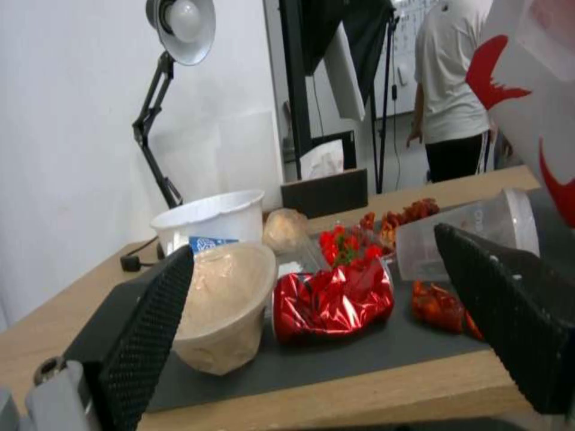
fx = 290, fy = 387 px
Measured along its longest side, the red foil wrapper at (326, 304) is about 127 millimetres.
